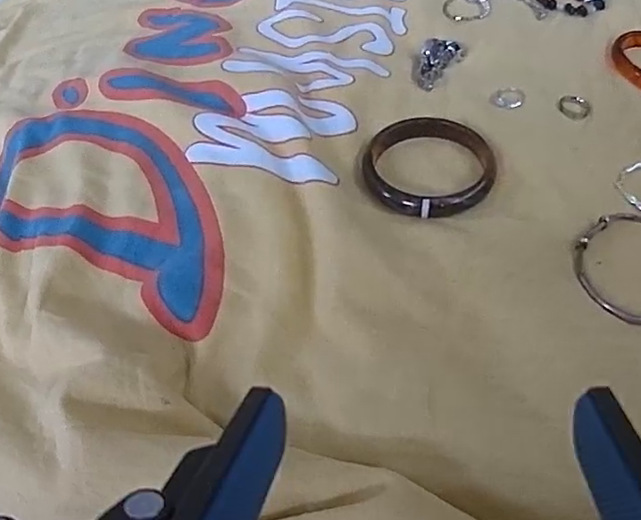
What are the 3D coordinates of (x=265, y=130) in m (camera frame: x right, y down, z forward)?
(-0.035, -0.077, 0.325)

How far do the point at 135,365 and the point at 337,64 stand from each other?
24.3 centimetres

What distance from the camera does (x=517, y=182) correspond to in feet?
0.940

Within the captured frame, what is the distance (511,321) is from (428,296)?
40mm

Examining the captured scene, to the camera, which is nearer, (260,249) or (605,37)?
(260,249)

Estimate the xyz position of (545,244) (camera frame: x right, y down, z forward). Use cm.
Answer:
(11.3, -0.8, 25.9)

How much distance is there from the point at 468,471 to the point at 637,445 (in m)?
0.127

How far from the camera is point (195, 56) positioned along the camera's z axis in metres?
0.394

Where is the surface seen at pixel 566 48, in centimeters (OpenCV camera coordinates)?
(18.1, -16.3, 36.4)

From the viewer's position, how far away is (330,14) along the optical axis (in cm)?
41.3

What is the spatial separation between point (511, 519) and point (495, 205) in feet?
0.529

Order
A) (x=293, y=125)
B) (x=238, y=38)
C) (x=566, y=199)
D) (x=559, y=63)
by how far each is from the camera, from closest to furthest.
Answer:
(x=566, y=199), (x=293, y=125), (x=559, y=63), (x=238, y=38)

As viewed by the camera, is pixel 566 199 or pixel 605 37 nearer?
pixel 566 199

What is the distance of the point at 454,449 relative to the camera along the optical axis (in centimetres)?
20.5

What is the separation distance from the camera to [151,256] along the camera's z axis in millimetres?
284

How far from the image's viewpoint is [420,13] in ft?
1.339

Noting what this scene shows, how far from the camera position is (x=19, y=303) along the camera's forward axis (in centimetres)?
28.6

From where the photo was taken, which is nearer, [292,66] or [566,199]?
[566,199]

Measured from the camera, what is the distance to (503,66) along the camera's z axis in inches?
14.03

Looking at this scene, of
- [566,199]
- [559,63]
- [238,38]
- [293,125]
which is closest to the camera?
[566,199]

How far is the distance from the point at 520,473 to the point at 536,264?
105 millimetres

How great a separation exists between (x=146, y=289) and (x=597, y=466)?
0.760ft

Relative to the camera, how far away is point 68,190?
1.077 ft
